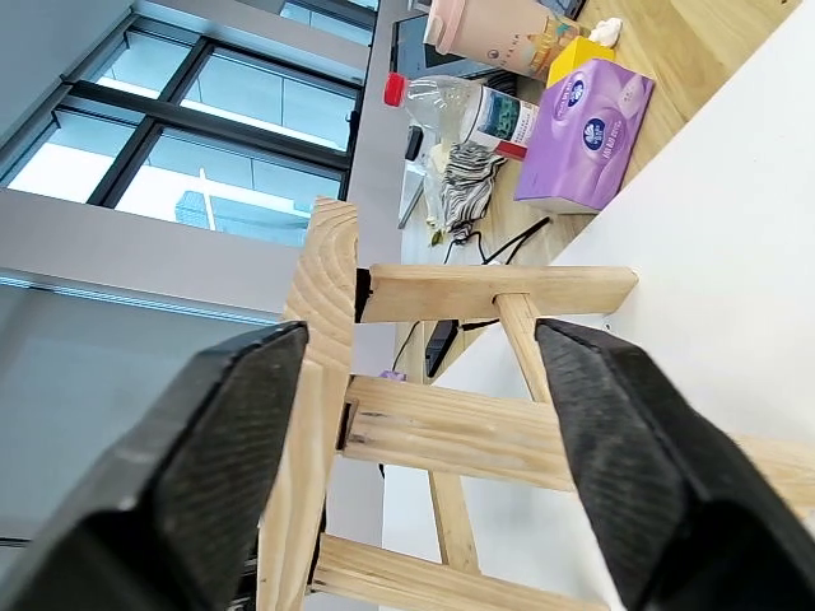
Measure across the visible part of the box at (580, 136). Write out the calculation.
True size ≈ 9.3 cm
Edge pixels: (536, 122), (629, 153)
Size in the image = √((629 - 536)² + (153 - 122)²) = 98 px
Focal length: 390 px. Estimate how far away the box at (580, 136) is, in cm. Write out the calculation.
Distance = focal length × true size / size in the image = 390 × 9.3 / 98 = 37.0 cm
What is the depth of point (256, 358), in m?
0.073
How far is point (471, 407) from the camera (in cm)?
14.6
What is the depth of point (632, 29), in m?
0.370
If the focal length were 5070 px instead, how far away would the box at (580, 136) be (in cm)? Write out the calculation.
Distance = focal length × true size / size in the image = 5070 × 9.3 / 98 = 481.1 cm
